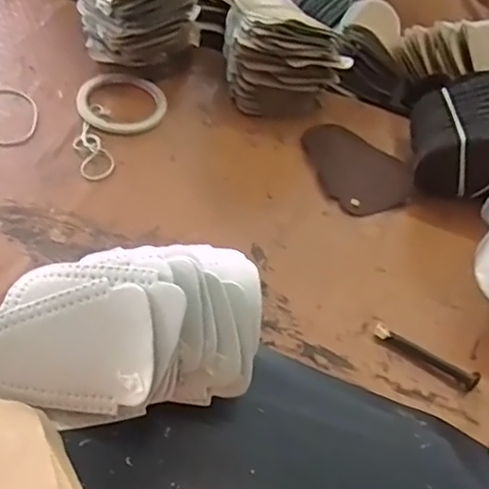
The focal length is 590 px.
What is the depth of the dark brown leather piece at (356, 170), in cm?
61.2
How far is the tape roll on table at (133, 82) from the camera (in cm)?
63.2
